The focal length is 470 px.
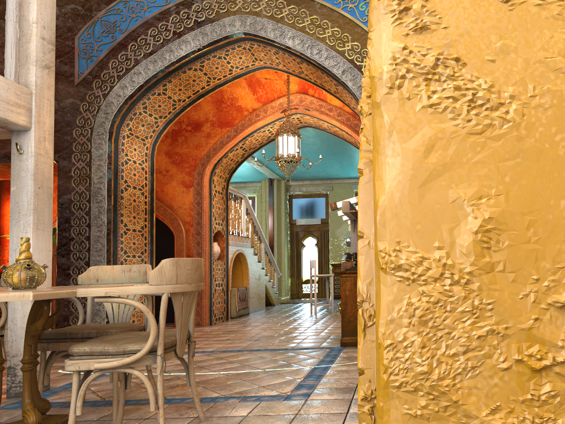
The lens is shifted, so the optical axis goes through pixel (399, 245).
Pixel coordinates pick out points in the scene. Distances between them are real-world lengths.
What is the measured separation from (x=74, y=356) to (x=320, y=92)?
783 cm

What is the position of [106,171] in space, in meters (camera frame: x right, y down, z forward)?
(-3.98, -1.01, 6.43)

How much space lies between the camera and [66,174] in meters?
6.54

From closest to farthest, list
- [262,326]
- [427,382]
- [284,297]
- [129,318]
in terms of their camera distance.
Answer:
[427,382] < [129,318] < [262,326] < [284,297]

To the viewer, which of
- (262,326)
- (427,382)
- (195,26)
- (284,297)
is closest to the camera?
(427,382)

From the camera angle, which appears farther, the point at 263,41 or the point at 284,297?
the point at 284,297

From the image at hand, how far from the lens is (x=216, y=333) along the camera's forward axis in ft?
27.3

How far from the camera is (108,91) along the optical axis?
6.59 meters

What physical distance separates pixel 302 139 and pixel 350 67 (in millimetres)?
5985

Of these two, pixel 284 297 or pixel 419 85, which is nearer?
pixel 419 85

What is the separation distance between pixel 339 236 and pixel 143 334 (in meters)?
14.3

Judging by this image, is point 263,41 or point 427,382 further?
point 263,41

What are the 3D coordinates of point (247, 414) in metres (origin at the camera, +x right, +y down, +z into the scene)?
(-1.09, 1.27, 3.52)

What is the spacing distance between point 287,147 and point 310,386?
17.8 feet

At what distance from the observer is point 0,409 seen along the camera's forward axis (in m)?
3.89

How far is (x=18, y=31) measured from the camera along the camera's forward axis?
14.0ft

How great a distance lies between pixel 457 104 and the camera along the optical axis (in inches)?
24.0

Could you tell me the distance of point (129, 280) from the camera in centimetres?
419

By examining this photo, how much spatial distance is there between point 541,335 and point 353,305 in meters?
5.97

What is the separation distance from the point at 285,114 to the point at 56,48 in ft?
11.6

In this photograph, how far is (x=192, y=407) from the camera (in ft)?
12.3

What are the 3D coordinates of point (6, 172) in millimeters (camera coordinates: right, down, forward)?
(-5946, -1114, 7162)

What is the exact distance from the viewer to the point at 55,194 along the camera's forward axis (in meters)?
9.80
